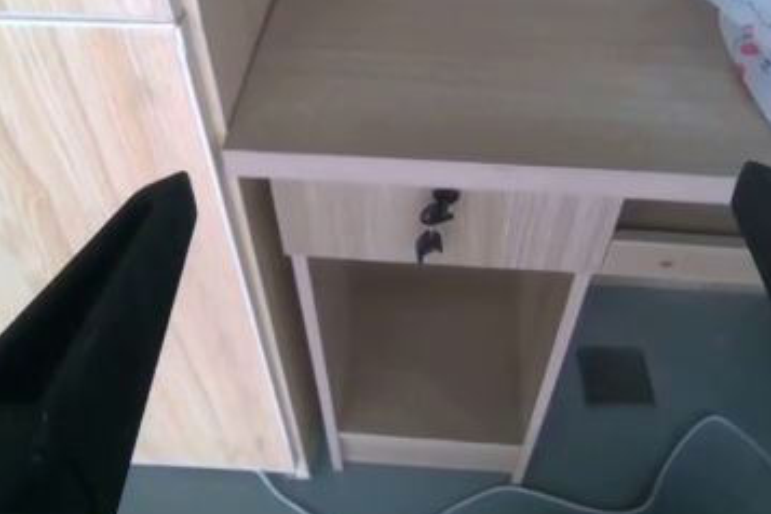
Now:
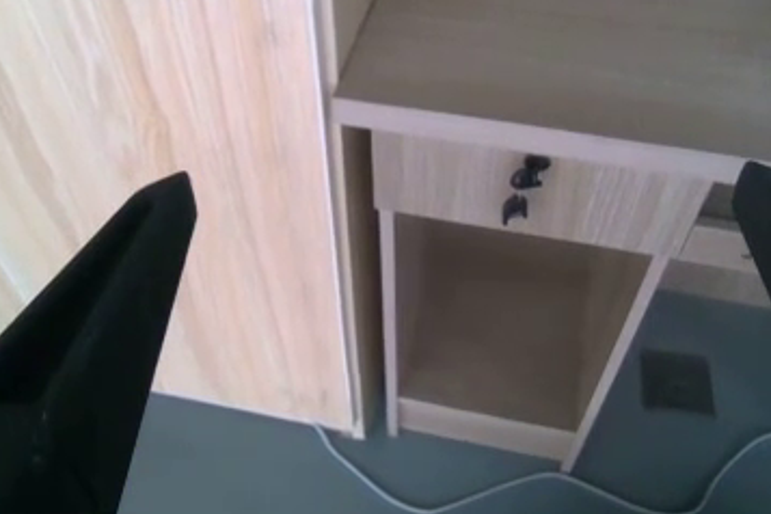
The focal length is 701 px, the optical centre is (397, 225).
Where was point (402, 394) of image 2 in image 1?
[342, 429]
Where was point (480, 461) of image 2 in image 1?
[430, 484]
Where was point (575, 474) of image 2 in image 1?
[526, 484]
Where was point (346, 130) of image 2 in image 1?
[243, 182]
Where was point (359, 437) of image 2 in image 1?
[304, 477]
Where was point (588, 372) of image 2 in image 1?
[526, 385]
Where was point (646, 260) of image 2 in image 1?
[569, 278]
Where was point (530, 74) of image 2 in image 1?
[429, 103]
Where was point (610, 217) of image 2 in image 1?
[527, 240]
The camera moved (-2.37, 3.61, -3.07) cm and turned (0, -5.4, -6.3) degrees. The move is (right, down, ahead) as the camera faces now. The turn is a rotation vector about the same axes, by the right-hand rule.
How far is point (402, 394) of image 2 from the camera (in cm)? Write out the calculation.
In image 1: (342, 429)
Lens distortion: small
With the camera's turn undone = (342, 429) rotated by (0, 5.4, 6.3) degrees = (386, 424)
Disparity in y = 424 - 394 = 30 px
Pixels from centre = 424 - 225 = 199 px
Depth = (focal length * move down - pixels from centre * move ahead) / disparity = (701 * 3.61 - 199 * (-3.07)) / 30 = (2530.61 - (-610.93)) / 30 = 3141.54 / 30 = 104.7 cm
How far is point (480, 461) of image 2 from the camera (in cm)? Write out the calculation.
In image 1: (430, 484)
Lens distortion: small
With the camera's turn undone = (430, 484) rotated by (0, 5.4, 6.3) degrees = (468, 492)
Disparity in y = 492 - 461 = 31 px
Pixels from centre = 492 - 225 = 267 px
Depth = (focal length * move down - pixels from centre * move ahead) / disparity = (701 * 3.61 - 267 * (-3.07)) / 31 = (2530.61 - (-819.69)) / 31 = 3350.3 / 31 = 108.1 cm
